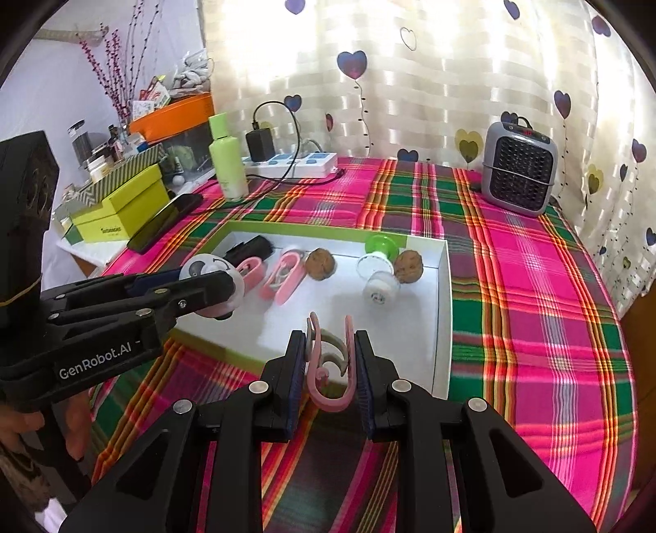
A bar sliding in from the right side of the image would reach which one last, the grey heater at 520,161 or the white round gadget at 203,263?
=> the white round gadget
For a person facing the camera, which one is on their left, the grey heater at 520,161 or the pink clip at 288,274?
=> the grey heater
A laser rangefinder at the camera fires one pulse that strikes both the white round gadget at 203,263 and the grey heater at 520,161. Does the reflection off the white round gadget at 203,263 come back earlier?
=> yes
